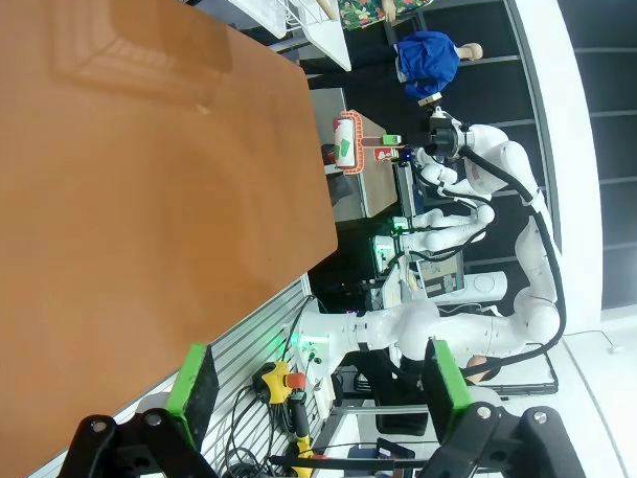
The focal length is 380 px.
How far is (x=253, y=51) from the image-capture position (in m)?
0.80

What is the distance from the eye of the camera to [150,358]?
41.3 centimetres

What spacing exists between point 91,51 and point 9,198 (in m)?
0.22

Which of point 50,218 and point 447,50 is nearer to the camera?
point 50,218

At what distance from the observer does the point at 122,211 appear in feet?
1.35

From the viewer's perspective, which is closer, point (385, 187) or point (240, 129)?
point (240, 129)

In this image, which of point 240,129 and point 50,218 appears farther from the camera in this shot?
point 240,129

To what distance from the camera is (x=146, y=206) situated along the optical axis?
45.1 cm

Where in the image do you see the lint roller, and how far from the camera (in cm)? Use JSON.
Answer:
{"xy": [347, 144], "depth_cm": 77.9}

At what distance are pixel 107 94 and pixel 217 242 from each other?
28.4cm

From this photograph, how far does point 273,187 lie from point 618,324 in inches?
134.56

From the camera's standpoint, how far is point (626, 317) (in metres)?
2.61

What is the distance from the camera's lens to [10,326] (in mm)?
252

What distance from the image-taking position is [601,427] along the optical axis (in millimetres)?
1747

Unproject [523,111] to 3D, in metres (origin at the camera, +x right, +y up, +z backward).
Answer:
(1.645, 1.030, -2.624)

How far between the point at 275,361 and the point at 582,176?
2.88 metres

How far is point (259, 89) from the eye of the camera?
804mm

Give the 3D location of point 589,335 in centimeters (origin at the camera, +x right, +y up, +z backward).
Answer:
(235.4, -82.1, -262.6)
